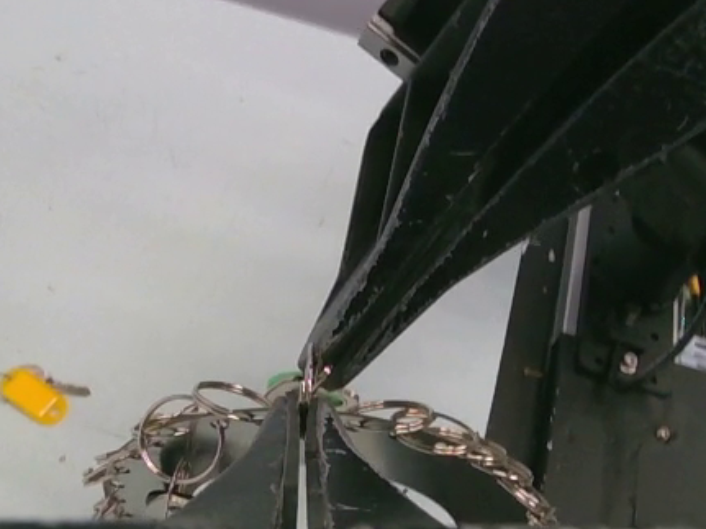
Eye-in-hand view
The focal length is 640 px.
the yellow key major axis length = 4.8 cm
the yellow key span across = 2.5 cm
the yellow key distance from viewpoint = 40.8 cm
